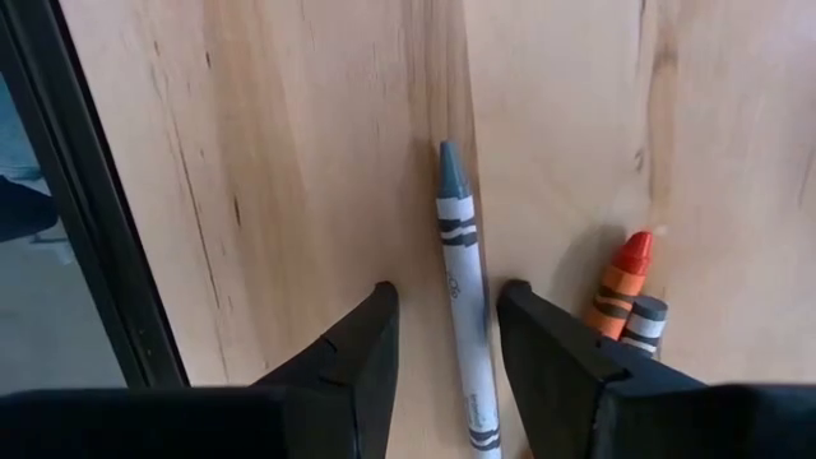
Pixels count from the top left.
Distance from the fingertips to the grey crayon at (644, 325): 0.04 metres.
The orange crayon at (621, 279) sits 0.04 metres from the gripper's fingertips.
